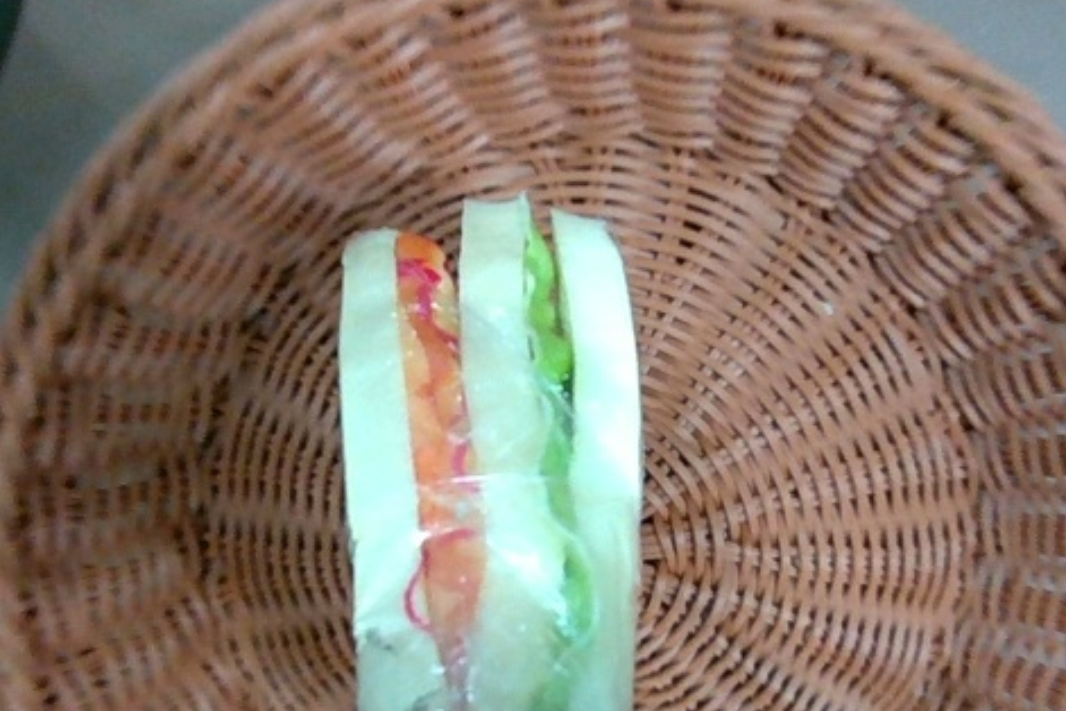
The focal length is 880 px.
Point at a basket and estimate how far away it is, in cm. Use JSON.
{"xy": [920, 361], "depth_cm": 23.5}
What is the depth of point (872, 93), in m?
0.19
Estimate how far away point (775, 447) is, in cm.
23.6
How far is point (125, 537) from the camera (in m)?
0.23
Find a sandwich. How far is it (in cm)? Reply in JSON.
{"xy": [494, 564], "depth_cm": 11.9}
